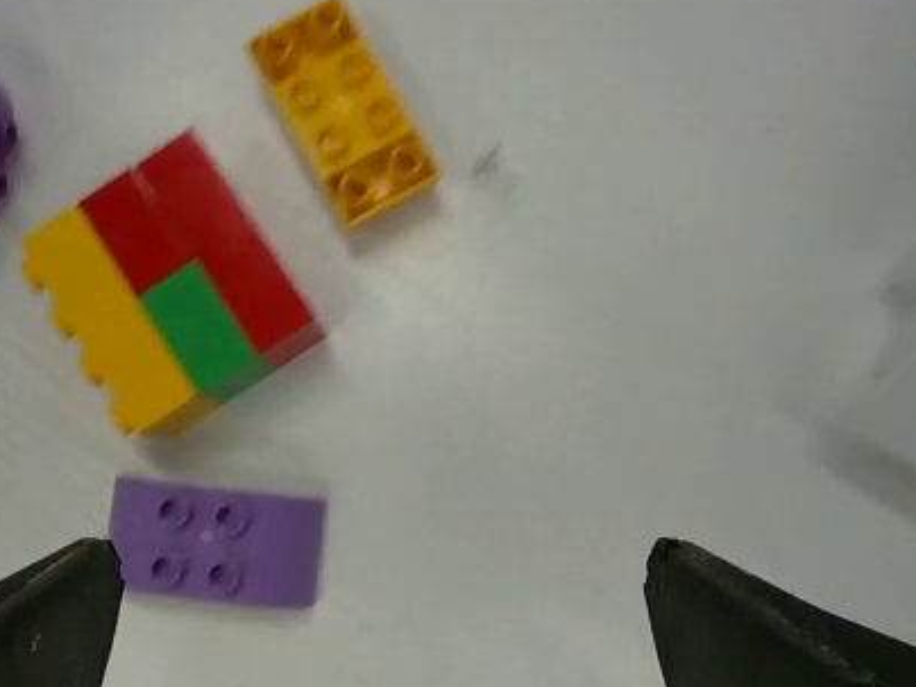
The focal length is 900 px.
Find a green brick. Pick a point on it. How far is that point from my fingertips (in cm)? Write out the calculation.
Where the fingertips would meet: at (377, 559), depth ≈ 14.9 cm
Green brick: at (187, 307), depth ≈ 23.9 cm
Ahead = object depth − fingertip depth = 23.9 − 14.9 = 9.0 cm
Right of the fingertips ≈ -5.1 cm
Down from the fingertips ≈ -5.5 cm
Total distance = √(ahead² + right² + down²) = √(9.0² + (-5.1)² + (-5.5)²) = 11.7 cm
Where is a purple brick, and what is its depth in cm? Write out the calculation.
Position in the image: (191, 540)
Edges: (111, 532), (319, 556)
Apparent size = √((319 − 111)² + (556 − 532)²) = 209 px
Physical size ≈ 5.8 cm
Depth = focal length × physical size ÷ apparent size = 900 × 5.8 ÷ 209 = 25.0 cm
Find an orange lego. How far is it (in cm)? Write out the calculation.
Position in the image: (352, 125)
Edges: (292, 19), (395, 203)
Apparent size = √((395 − 292)² + (203 − 19)²) = 211 px
Physical size ≈ 6.2 cm
Depth = focal length × physical size ÷ apparent size = 900 × 6.2 ÷ 211 = 26.4 cm
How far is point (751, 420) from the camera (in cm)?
26.2
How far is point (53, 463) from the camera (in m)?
0.268
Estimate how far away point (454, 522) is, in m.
0.263
